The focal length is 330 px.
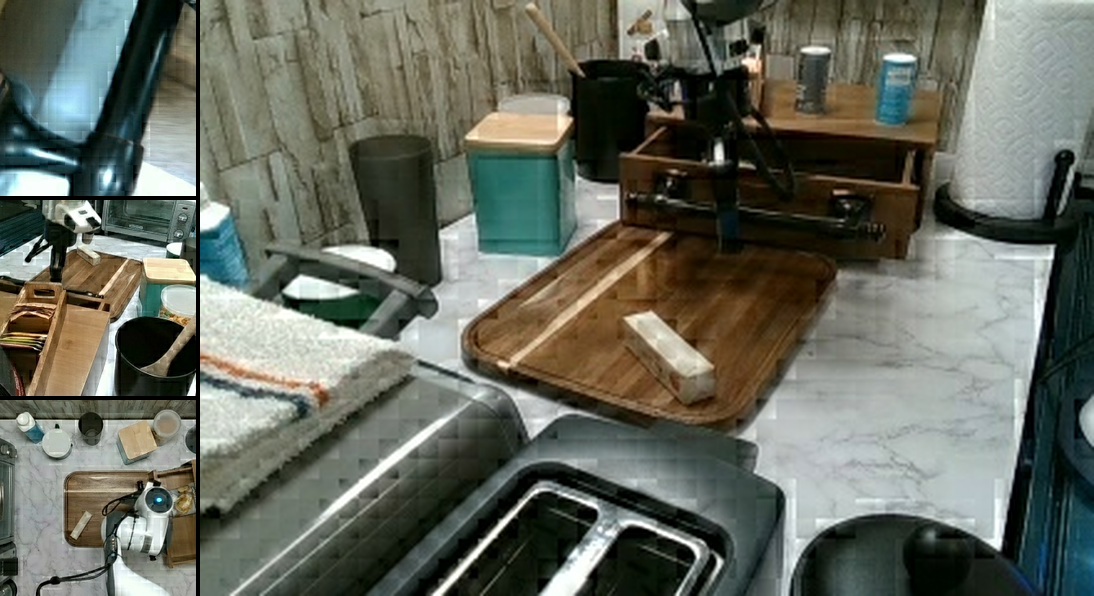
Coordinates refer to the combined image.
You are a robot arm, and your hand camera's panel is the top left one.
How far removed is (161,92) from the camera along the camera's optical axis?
20.8cm

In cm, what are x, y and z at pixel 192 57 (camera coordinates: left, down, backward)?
(-6.2, -2.7, -21.1)

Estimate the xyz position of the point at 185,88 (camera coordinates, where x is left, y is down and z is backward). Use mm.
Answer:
(-56, -6, -207)

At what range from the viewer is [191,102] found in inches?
8.08

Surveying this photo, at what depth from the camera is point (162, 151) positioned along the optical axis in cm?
20.1

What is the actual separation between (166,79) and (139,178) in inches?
2.52

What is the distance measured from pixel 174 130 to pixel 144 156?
0.024 meters

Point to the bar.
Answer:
(133, 94)

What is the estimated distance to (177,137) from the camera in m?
0.202

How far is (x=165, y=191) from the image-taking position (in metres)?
0.195

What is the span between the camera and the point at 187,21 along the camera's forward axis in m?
0.215

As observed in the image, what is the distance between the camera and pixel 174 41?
0.699ft

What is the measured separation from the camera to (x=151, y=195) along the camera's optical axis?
19.5 cm

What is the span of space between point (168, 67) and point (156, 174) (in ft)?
0.223

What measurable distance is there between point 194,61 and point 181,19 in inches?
1.19
